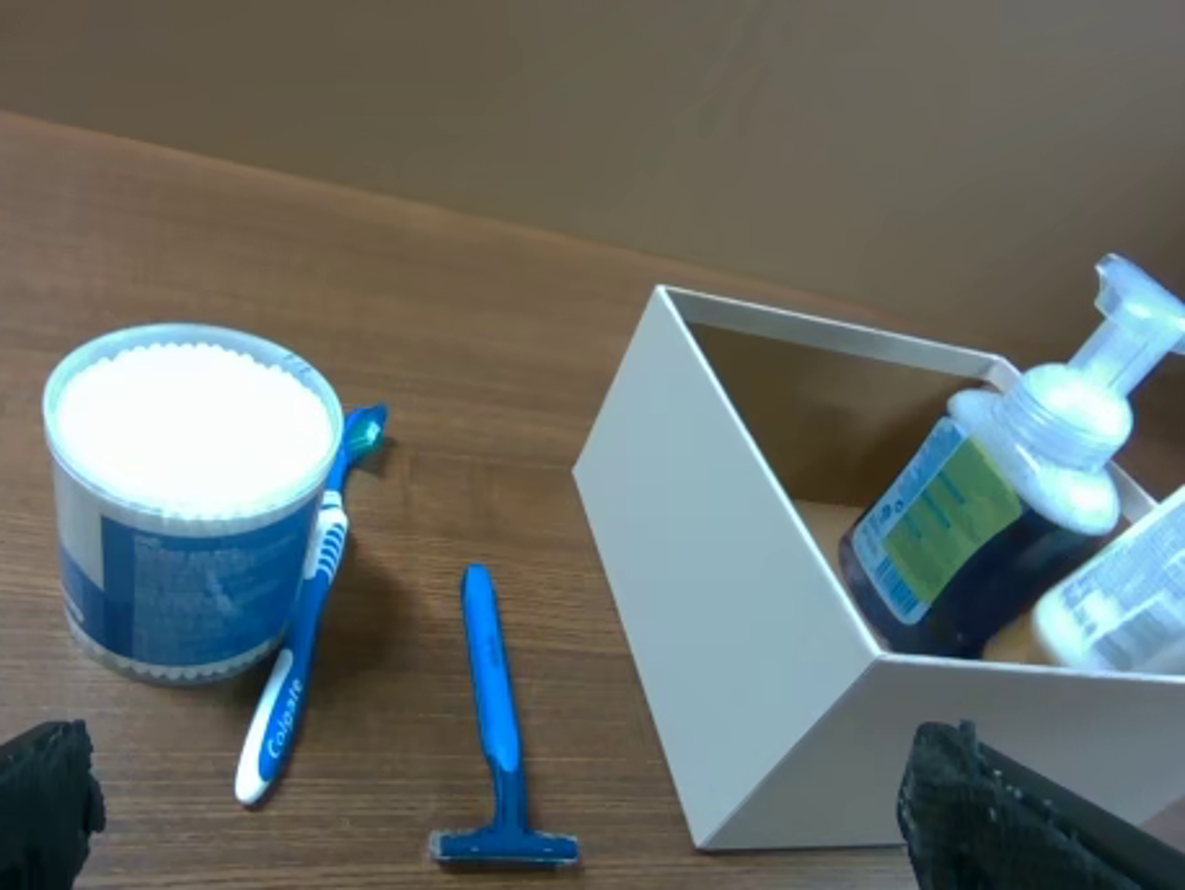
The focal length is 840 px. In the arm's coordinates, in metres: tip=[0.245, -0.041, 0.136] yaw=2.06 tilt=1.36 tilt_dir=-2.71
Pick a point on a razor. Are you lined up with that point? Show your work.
Razor: pixel (495, 712)
Going straight down, the gripper lands: below the image
Gap right in the image: about 0.040 m
Gap up in the image: about 0.110 m
Image right, in the arm's axes = (cos(yaw), sin(yaw)) = (cos(2.06), sin(2.06)) = (-0.470, 0.883)
Image up, in the arm's axes = (-sin(yaw), cos(yaw)) = (-0.883, -0.470)
Move = gap right * image right + gap up * image up = 0.040 * (-0.470, 0.883) + 0.110 * (-0.883, -0.470) = (-0.116, -0.016) m
New position = tip + move = (0.245, -0.041) + (-0.116, -0.016) = (0.129, -0.057) m
Distance to move = sqrt((-0.116)^2 + (-0.016)^2) = 0.117 m
Lined up (within 0.02 m)? 0.117 >= 0.02, so no
